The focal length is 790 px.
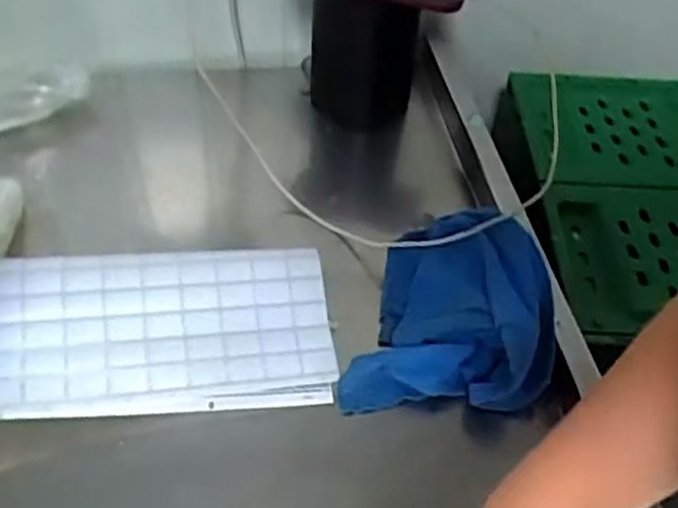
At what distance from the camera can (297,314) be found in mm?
609

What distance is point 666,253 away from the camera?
27.87 inches

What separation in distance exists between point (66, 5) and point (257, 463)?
2.250 feet

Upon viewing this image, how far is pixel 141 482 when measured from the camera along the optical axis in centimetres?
52.6

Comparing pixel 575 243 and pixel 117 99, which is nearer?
pixel 575 243

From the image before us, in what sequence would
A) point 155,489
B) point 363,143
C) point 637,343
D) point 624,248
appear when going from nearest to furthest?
point 637,343, point 155,489, point 624,248, point 363,143

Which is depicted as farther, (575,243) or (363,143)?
(363,143)

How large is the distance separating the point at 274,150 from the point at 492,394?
17.60 inches

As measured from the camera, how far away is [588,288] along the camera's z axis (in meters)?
0.683

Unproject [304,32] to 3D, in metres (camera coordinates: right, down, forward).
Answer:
(-0.036, -0.230, 0.816)

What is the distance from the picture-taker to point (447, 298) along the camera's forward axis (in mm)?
605

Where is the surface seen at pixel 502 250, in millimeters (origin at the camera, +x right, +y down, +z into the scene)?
(127, -3, 608)

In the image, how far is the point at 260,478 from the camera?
53.3 centimetres

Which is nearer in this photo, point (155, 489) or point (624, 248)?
point (155, 489)

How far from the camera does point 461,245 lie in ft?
2.013

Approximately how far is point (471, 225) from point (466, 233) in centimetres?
1.1

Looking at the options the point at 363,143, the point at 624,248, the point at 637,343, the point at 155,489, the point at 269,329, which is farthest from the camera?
the point at 363,143

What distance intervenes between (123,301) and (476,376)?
265 mm

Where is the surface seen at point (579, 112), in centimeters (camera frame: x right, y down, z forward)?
(26.6, -15.6, 86.4)

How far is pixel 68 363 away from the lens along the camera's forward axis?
552mm

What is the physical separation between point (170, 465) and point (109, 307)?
0.404 feet

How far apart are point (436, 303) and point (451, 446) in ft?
0.361

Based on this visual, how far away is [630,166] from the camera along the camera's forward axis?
0.797 meters
